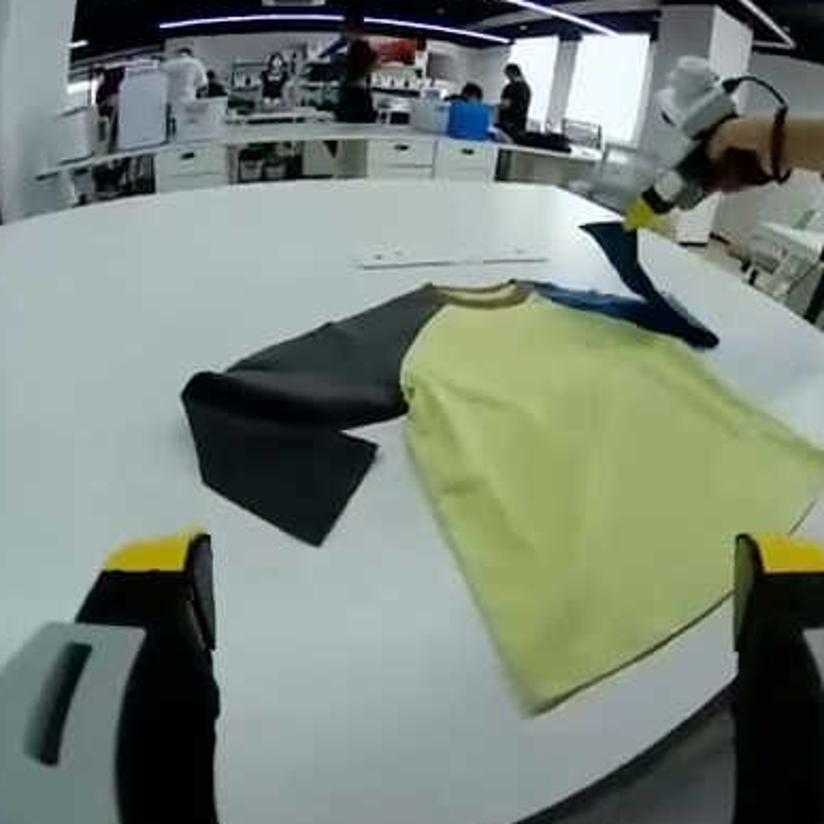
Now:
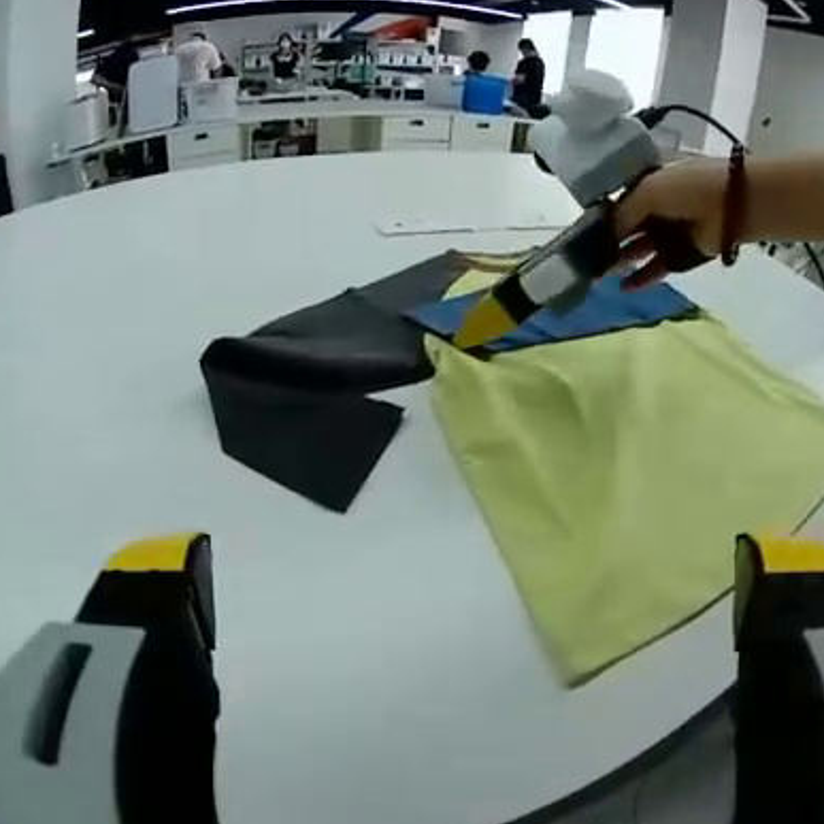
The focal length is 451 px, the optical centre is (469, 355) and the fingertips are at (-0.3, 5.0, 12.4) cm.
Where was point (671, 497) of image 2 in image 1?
[637, 530]
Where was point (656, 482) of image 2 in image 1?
[622, 516]
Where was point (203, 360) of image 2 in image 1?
[184, 394]
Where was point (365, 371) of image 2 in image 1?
[340, 407]
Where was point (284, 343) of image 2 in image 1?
[262, 378]
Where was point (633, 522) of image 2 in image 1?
[599, 554]
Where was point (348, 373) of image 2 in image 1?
[324, 409]
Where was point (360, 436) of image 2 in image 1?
[335, 472]
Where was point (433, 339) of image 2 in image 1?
[408, 375]
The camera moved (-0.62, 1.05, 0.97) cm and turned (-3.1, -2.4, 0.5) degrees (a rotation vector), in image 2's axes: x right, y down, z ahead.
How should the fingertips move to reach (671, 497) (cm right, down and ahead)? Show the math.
Same point in image 1: (637, 530)
Lens distortion: too large to triangulate
Depth ≈ 25.4 cm
Right of the camera ≈ 12.8 cm
Down from the camera ≈ 9.0 cm
Offset = (right, down, depth) - fingertips = (12.8, 9.0, 25.4) - (-0.3, 5.0, 12.4) = (13.1, 4.0, 13.0) cm
Would the fingertips close on that exact spot? no
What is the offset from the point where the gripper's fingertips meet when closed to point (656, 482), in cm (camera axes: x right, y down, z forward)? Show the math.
Same point in image 1: (622, 516)
Lens distortion: too large to triangulate
Depth ≈ 26.3 cm
Right of the camera ≈ 12.0 cm
Down from the camera ≈ 8.1 cm
Offset = (right, down, depth) - fingertips = (12.0, 8.1, 26.3) - (-0.3, 5.0, 12.4) = (12.3, 3.1, 13.9) cm
Would the fingertips close on that exact spot? no
